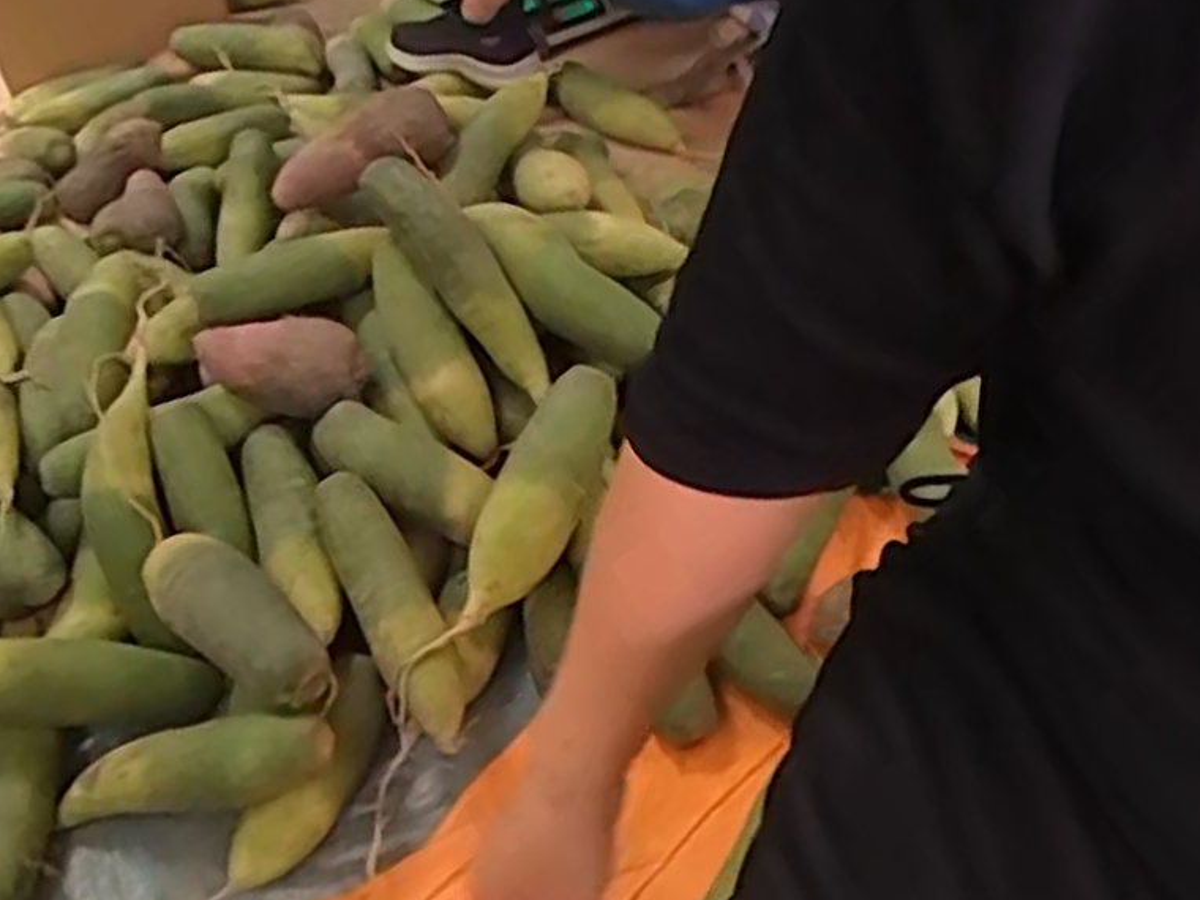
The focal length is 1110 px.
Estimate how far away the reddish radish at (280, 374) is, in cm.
87.7
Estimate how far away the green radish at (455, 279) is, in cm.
85.5
